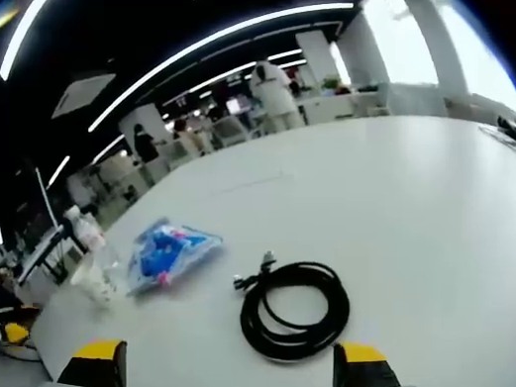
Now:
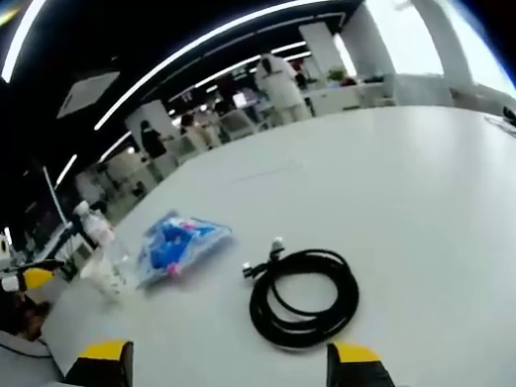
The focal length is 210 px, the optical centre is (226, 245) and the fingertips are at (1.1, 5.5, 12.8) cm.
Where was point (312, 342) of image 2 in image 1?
[302, 355]
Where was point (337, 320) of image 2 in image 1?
[327, 333]
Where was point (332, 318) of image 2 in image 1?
[322, 331]
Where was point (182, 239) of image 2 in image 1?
[173, 248]
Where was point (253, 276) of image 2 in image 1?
[244, 288]
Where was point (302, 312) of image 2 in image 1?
[293, 325]
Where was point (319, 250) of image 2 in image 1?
[310, 263]
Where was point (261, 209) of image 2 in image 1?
[253, 218]
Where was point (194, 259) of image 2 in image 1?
[184, 268]
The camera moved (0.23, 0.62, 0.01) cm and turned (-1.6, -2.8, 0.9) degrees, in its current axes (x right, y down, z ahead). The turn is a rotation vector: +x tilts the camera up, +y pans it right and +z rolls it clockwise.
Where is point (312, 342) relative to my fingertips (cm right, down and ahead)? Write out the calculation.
Match in image 1: (302, 355)
Lens distortion: too large to triangulate
Depth by eye ≈ 14.5 cm
Right of the camera ≈ 6.9 cm
Down from the camera ≈ 7.8 cm
From the fingertips = (right, down, depth) - fingertips = (6.9, 7.8, 14.5) - (1.1, 5.5, 12.8) = (5.8, 2.3, 1.7) cm
Between the fingers? no
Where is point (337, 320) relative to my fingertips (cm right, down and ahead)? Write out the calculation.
Match in image 1: (327, 333)
Lens distortion: too large to triangulate
Depth by eye ≈ 14.8 cm
Right of the camera ≈ 9.1 cm
Down from the camera ≈ 6.1 cm
From the fingertips = (right, down, depth) - fingertips = (9.1, 6.1, 14.8) - (1.1, 5.5, 12.8) = (8.0, 0.6, 2.0) cm
Between the fingers? no
